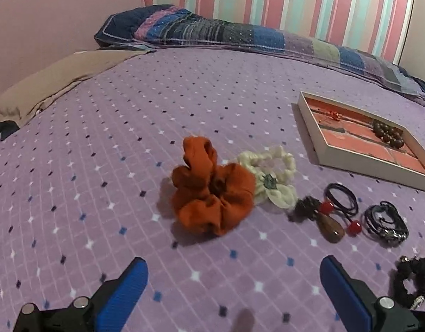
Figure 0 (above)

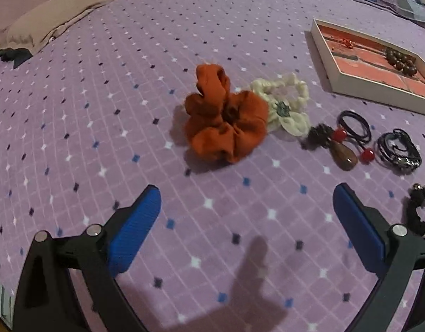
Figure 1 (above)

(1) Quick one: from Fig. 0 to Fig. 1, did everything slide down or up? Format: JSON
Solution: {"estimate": "up"}
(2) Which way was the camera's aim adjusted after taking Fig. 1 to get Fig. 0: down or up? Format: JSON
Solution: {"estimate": "up"}
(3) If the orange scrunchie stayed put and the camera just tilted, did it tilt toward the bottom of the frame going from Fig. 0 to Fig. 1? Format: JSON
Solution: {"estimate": "yes"}
